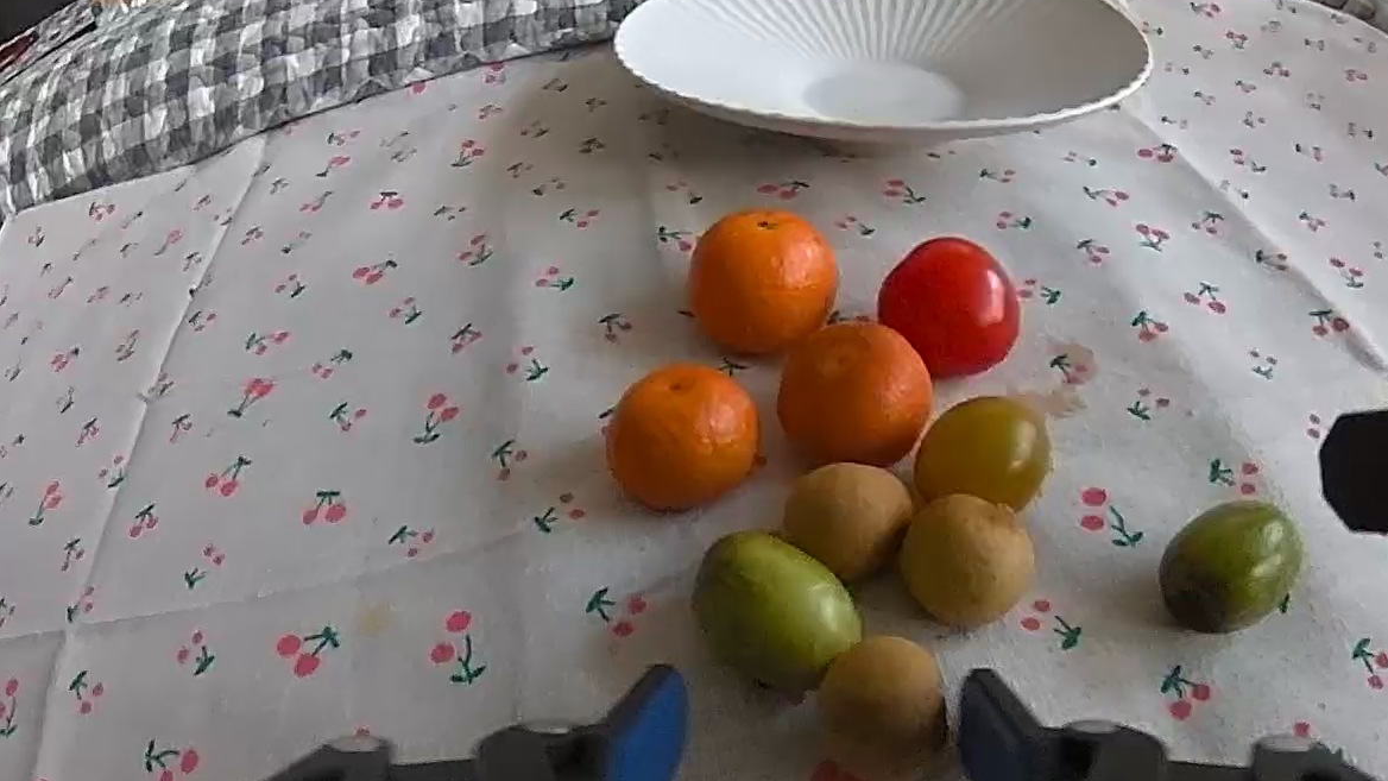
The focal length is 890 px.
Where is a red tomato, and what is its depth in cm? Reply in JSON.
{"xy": [946, 307], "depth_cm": 22.9}
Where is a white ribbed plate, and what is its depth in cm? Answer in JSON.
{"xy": [884, 37], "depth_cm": 37.9}
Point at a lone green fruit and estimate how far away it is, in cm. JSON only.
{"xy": [1231, 566], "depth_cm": 17.1}
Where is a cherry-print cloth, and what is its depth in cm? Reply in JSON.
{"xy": [243, 417], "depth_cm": 23.9}
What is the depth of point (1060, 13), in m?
0.354
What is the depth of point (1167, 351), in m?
0.243
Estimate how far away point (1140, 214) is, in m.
0.299
